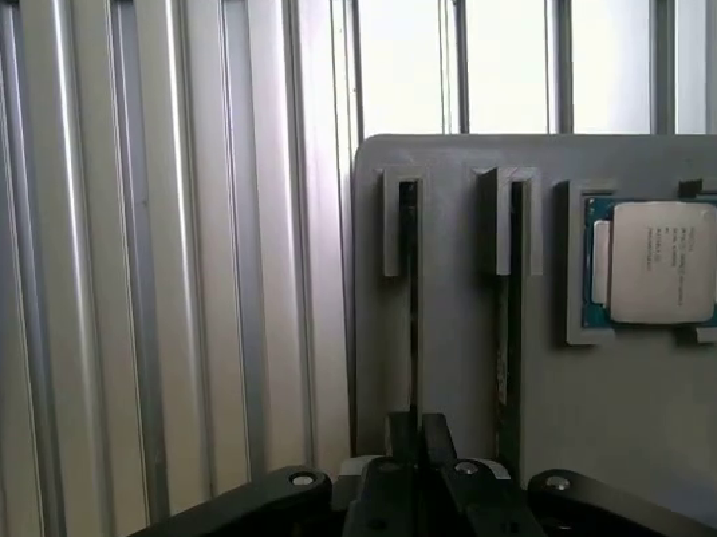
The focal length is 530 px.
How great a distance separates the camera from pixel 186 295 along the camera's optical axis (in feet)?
0.65

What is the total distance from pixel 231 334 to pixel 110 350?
4.6cm

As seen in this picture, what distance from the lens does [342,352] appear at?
19.7cm

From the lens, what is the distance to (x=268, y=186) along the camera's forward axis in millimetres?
196

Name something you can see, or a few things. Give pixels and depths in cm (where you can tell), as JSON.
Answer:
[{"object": "gray holder", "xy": [457, 249], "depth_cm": 18.9}, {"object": "ram", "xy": [413, 291]}]

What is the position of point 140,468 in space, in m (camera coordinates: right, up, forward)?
(-0.083, -0.076, 0.198)

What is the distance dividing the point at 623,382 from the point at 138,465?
18.5 cm

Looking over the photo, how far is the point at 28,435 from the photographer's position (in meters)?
0.20

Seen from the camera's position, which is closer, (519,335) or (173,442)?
(519,335)

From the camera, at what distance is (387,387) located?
0.19 metres

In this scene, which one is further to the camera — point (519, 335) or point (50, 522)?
point (50, 522)

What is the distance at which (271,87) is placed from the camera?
19.5 centimetres

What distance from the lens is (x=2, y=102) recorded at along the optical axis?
194 mm

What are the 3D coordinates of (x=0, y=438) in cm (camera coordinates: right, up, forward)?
(-13.5, -6.4, 19.8)

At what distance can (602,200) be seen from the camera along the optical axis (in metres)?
0.18

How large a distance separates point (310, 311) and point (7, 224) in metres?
0.12

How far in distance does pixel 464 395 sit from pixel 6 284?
0.572 ft
